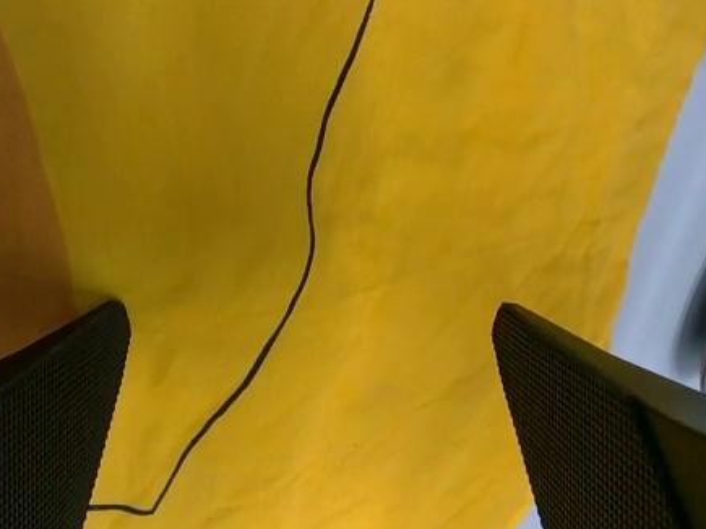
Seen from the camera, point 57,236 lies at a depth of 12.1 cm.
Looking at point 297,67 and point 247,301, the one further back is point 247,301.
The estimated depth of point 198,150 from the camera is 13.1 cm.
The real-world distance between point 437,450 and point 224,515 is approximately 9.9 cm.
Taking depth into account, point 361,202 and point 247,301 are 4.0 cm apart.
